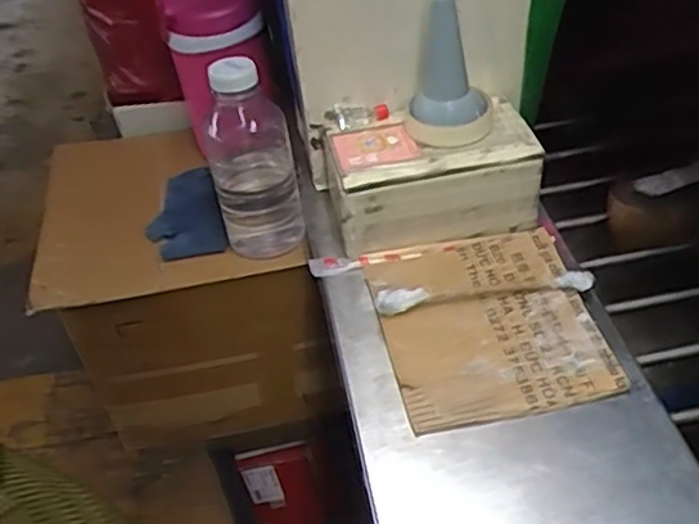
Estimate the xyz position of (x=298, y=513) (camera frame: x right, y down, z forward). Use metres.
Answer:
(-0.085, 0.423, 1.251)

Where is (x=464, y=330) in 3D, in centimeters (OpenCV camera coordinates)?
(9.9, 5.9, 64.0)

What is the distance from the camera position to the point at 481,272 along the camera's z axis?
68.7 centimetres

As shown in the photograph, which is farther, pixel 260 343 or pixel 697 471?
pixel 260 343

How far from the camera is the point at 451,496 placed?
0.534 meters

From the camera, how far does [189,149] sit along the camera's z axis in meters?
1.038

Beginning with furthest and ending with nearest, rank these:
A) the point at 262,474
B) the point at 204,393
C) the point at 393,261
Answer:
the point at 262,474, the point at 204,393, the point at 393,261

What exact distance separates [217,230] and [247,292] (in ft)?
0.309

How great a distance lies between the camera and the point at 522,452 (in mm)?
558

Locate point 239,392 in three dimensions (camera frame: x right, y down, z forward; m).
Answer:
(-0.147, 0.174, 0.995)

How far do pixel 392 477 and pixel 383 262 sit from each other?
23.6cm

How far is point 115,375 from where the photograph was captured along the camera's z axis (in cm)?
93.4

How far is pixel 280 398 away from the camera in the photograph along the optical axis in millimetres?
1021

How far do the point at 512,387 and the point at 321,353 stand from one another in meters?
0.405

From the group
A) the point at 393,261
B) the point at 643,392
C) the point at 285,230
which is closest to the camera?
the point at 643,392

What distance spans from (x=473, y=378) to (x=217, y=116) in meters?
0.378

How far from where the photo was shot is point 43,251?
89.7cm

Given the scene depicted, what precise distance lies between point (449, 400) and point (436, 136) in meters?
0.258

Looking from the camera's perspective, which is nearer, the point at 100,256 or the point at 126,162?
the point at 100,256

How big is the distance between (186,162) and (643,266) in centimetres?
58.2

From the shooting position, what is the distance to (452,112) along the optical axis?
70.6 centimetres

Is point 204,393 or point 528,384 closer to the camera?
point 528,384

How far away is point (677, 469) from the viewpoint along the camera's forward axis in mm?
539
